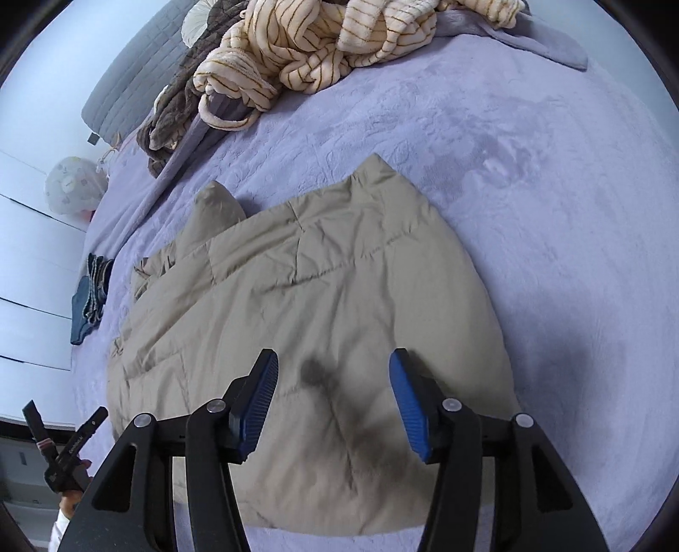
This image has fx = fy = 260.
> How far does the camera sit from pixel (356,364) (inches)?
5.0
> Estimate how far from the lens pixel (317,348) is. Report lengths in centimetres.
13.7
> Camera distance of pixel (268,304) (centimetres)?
15.7
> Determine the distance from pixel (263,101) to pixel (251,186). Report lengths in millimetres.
165
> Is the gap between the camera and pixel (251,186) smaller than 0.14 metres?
No
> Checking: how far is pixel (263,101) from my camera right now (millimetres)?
321
